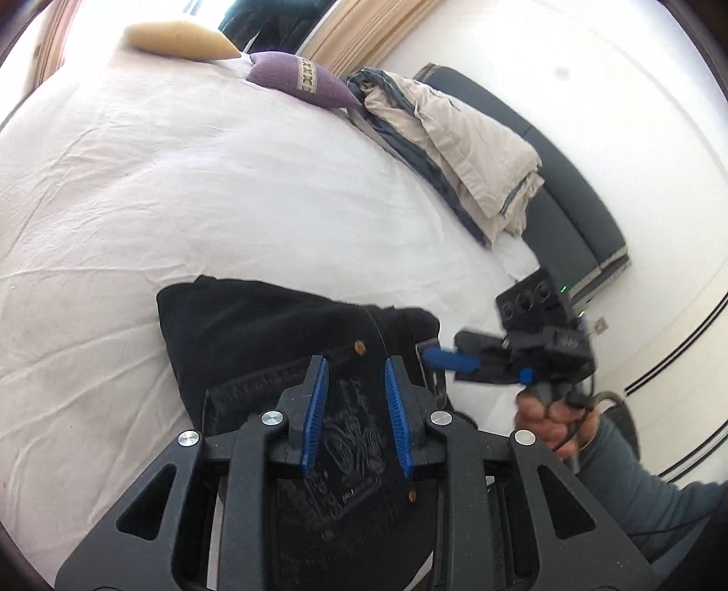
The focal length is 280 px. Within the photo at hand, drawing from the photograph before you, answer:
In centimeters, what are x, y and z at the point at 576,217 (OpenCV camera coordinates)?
(140.3, -50.3, 137.4)

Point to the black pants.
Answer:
[272, 336]

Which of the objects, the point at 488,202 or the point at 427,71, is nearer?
the point at 488,202

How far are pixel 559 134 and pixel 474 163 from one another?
126.3cm

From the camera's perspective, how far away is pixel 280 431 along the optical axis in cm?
7.1

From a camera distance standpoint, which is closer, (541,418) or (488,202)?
(541,418)

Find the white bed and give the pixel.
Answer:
[181, 181]

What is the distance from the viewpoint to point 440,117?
80.8 cm

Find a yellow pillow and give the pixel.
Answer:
(178,38)

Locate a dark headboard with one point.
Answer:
(568, 218)

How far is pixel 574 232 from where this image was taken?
54.92 inches

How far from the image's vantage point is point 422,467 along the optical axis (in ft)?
0.207

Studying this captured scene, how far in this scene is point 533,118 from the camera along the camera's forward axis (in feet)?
4.758

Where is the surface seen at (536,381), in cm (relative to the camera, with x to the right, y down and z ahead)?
(13.6, 6.5, 17.9)

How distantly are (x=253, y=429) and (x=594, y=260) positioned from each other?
1.989 meters

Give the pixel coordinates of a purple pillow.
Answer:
[296,82]

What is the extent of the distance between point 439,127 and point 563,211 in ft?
4.030

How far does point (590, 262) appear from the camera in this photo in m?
1.329

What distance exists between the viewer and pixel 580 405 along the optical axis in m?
0.147

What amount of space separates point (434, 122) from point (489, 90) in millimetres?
1470

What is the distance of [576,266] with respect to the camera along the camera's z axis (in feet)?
4.529

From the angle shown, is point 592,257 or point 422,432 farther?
point 592,257
